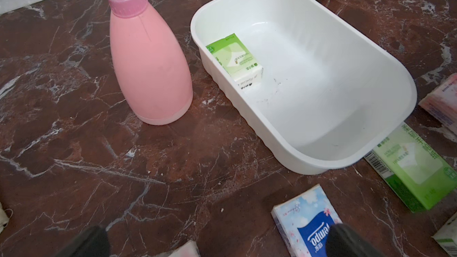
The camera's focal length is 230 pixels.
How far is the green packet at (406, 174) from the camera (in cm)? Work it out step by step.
Real size ~ 5.6 cm
Opposite edges: (391, 188), (434, 150)
Size in the image = sqrt((434 - 391)**2 + (188 - 150)**2) = 57 px
Depth = focal length * real size / size in the image = 230 * 5.6 / 57 = 22.6 cm
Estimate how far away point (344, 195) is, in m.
0.245
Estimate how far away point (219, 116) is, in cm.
29.8
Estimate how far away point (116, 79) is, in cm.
33.3
